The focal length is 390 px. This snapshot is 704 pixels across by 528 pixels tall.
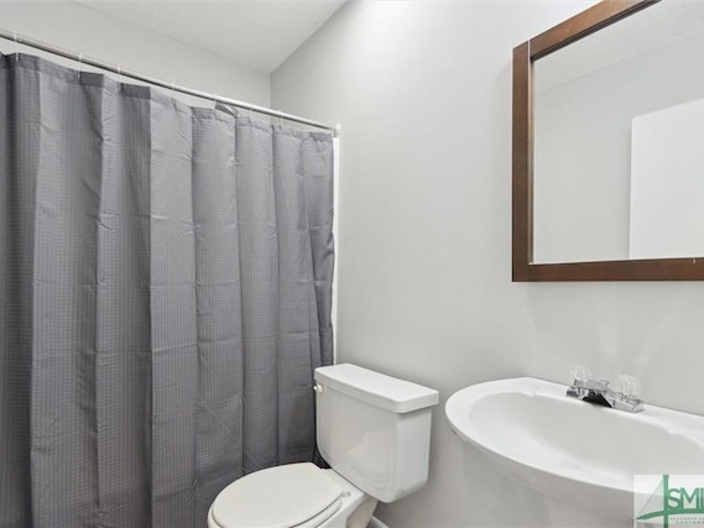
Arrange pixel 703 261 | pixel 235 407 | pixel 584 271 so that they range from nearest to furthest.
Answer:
pixel 703 261, pixel 584 271, pixel 235 407

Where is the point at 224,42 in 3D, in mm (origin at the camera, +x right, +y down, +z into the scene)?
(-705, -1231, 2211)

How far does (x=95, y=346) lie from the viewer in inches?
54.5

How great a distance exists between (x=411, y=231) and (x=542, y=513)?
0.99m

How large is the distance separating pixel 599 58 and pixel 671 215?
0.46 meters

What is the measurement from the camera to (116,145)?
4.68 feet

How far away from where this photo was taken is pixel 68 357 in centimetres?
135

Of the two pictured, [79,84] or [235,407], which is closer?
[79,84]

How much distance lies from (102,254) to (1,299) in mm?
306

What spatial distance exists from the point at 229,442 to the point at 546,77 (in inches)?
67.8

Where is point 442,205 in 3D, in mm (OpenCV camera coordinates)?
(327, -209, 1406)

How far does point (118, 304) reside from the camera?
4.69 feet

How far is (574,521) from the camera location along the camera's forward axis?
87 centimetres

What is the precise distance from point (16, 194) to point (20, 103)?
285 millimetres

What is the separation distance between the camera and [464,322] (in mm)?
1325

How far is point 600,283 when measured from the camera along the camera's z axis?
39.2 inches

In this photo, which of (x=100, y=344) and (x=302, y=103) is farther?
(x=302, y=103)

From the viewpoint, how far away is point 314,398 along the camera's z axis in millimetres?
1847

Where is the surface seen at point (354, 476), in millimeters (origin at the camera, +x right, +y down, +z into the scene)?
(11, 774, 1430)

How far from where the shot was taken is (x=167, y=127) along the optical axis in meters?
1.50

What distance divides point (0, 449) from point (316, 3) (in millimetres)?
2145

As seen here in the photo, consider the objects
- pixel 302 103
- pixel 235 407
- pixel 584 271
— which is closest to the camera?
pixel 584 271

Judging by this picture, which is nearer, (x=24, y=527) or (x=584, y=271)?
(x=584, y=271)
